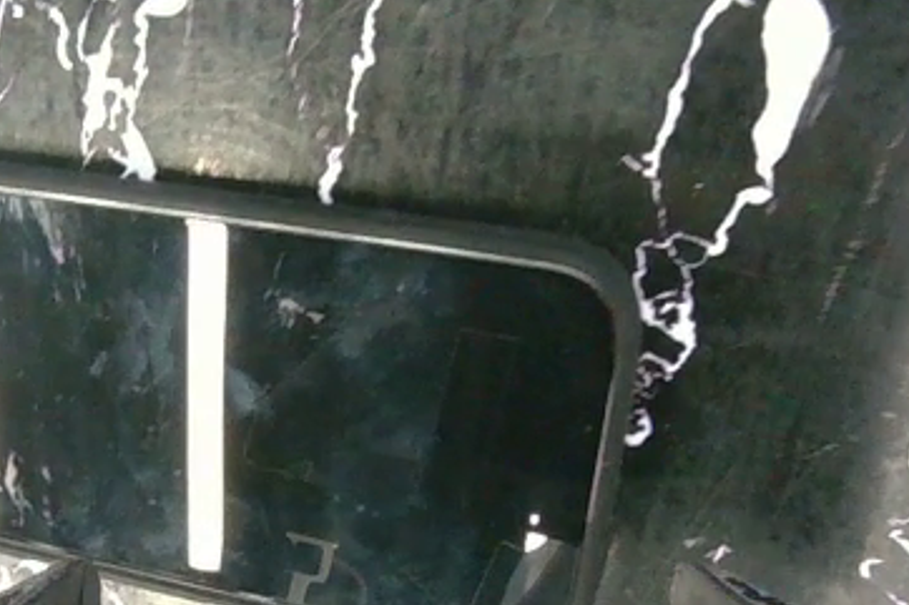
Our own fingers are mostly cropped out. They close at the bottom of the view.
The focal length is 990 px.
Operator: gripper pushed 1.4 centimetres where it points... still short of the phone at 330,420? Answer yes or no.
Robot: Yes.
